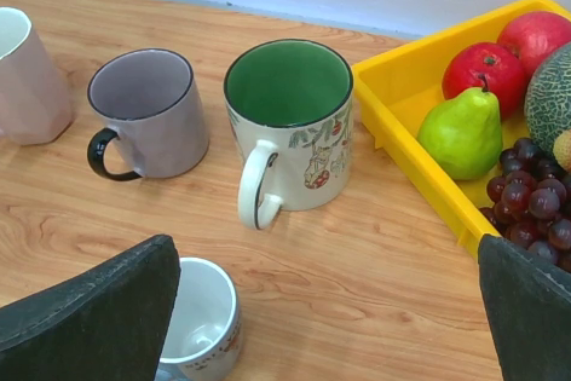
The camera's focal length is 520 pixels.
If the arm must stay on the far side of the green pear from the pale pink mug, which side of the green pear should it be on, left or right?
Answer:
right
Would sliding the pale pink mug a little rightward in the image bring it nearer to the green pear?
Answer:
yes
